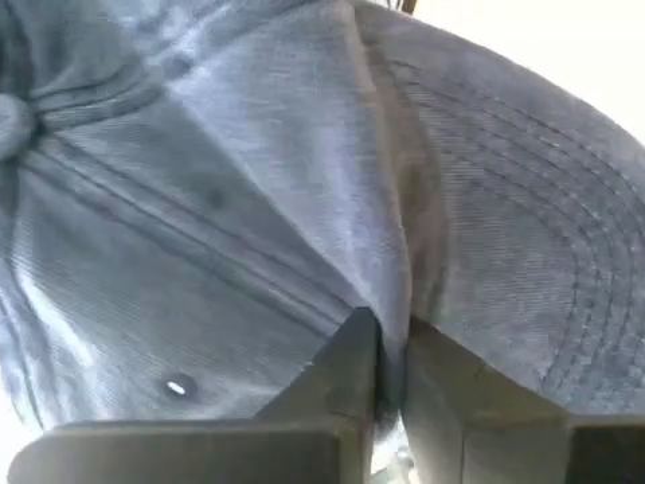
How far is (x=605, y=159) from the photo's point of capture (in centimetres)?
11.0

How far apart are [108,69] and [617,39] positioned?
0.343 meters

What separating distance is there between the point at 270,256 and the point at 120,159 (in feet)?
0.158

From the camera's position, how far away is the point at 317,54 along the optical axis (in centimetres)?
10.5

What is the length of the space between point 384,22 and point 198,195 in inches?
2.55

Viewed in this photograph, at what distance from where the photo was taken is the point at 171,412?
0.120 metres

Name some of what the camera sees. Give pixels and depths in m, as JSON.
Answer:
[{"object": "brim", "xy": [389, 303], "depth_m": 0.095}]

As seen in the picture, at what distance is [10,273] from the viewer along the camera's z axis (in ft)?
0.373

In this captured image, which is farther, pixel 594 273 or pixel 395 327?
pixel 594 273

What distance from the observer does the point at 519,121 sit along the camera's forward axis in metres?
0.110

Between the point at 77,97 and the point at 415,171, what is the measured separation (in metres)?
0.091

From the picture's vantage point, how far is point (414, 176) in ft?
0.371

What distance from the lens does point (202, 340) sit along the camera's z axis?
119 mm

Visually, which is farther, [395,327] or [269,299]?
[269,299]

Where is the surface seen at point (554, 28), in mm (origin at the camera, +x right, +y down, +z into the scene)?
(191, -176, 351)

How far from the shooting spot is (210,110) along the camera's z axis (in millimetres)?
112

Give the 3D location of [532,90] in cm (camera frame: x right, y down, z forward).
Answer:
(5.4, -3.9, 10.9)

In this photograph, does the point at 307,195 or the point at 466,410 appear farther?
the point at 307,195
